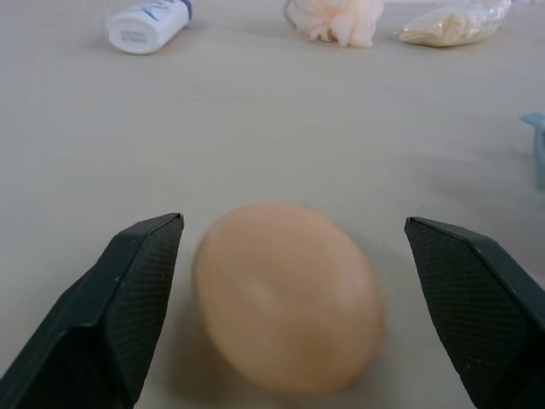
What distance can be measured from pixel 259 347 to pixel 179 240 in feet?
0.12

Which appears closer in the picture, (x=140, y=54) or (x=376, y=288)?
(x=376, y=288)

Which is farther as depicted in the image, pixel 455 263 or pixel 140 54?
pixel 140 54

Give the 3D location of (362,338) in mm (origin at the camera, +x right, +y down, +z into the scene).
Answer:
(22, 32, 81)

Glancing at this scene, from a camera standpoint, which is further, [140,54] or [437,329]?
[140,54]

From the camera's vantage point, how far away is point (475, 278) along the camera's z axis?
6.9 cm

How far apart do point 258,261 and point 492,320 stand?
5.1 cm

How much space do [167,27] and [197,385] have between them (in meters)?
0.31

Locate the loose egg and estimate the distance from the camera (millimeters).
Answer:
[288, 294], 79 millimeters

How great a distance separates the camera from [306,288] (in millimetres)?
81

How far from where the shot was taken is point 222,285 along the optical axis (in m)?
0.08

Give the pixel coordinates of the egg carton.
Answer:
(536, 141)

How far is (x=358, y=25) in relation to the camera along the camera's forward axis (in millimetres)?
343

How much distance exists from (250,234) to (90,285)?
0.04 metres

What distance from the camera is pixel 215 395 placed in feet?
0.26

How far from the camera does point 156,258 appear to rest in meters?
0.08

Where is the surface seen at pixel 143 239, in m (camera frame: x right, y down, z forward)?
(-0.028, 0.007, 0.073)

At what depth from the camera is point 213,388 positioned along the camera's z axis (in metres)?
0.08

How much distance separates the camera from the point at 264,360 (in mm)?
75
